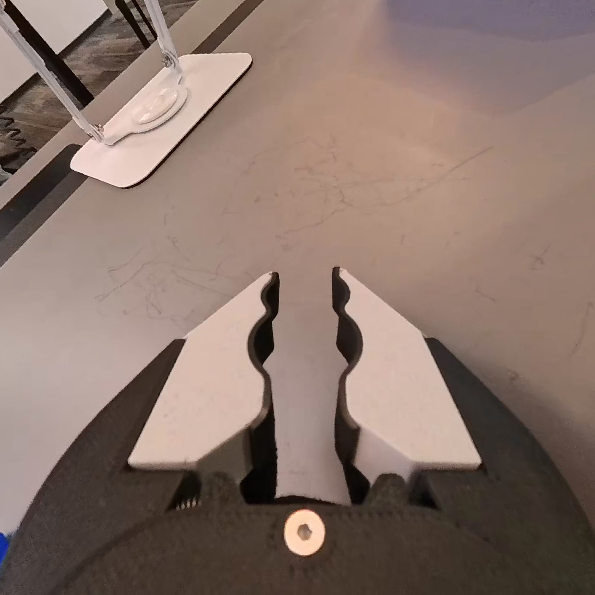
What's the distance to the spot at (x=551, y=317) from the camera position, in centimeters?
14.9 centimeters.
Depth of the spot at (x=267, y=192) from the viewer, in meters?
0.268 meters.
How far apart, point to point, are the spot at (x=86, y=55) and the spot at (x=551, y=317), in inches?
183.2 inches.
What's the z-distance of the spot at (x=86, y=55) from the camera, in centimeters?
341.9 centimeters.
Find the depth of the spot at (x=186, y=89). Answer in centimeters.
40.3 centimeters.
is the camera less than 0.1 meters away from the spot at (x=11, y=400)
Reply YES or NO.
NO.
